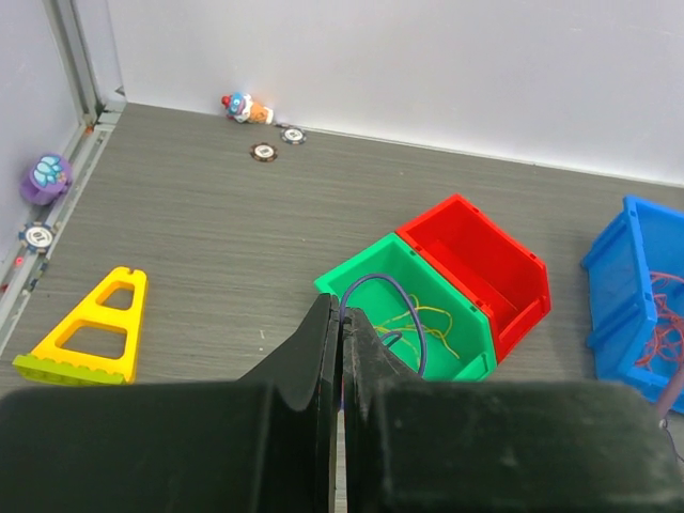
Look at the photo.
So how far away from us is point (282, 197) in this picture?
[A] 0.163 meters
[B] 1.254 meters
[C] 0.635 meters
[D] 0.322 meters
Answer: [C]
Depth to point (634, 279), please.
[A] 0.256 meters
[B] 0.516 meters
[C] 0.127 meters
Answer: [B]
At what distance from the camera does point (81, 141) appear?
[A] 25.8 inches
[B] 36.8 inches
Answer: [A]
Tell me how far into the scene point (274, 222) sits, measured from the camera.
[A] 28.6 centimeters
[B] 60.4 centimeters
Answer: [B]
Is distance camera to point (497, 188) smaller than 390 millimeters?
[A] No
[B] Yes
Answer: [A]
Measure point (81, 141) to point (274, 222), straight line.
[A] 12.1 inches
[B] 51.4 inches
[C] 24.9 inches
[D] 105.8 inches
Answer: [A]
